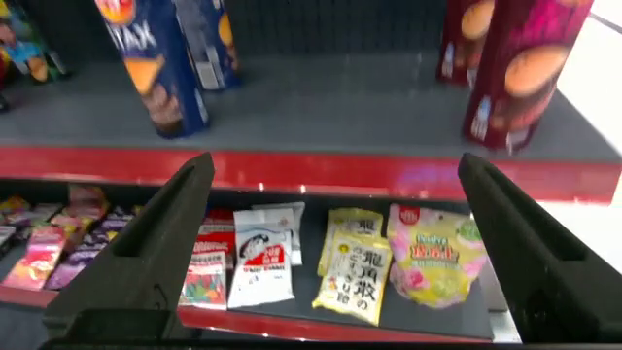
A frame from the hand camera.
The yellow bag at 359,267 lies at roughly 691 mm from the camera.
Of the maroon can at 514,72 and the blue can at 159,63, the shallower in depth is the maroon can.
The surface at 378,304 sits 636 mm from the camera.
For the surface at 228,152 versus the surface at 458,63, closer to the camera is the surface at 228,152.
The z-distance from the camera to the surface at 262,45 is 583 mm.
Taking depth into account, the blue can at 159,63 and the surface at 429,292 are 591 mm apart.
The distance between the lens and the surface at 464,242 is 554 mm.
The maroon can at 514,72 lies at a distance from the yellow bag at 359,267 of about 518 mm.
